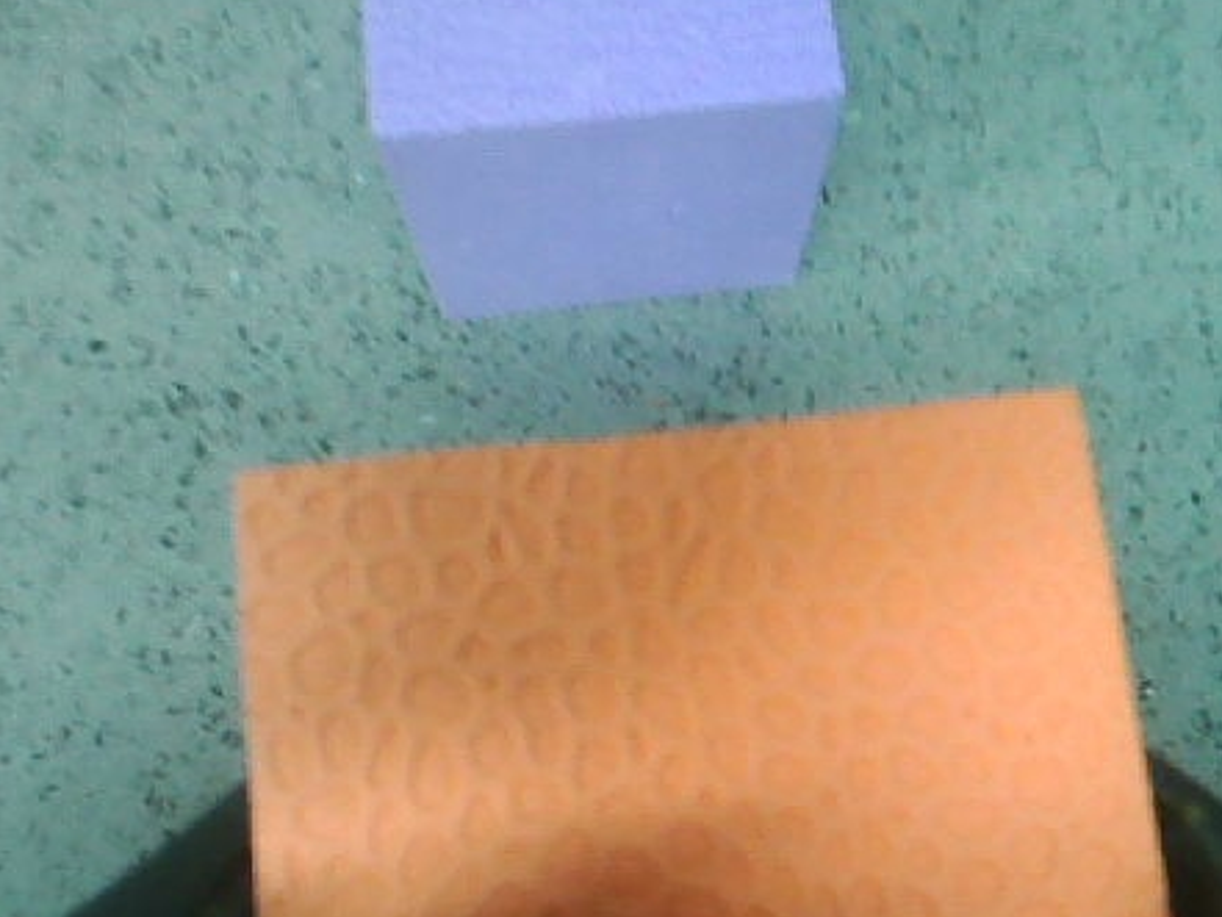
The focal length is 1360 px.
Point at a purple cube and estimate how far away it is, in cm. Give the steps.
Pixel: (608, 98)
Endpoints: (372, 117), (838, 117)
Size in pixels = 838 − 372 = 466 px
True size ≈ 5.9 cm
Distance = focal length × true size / size in pixels = 1360 × 5.9 / 466 = 17.2 cm
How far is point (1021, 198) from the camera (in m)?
0.24
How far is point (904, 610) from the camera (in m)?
0.09
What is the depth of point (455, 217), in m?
0.19
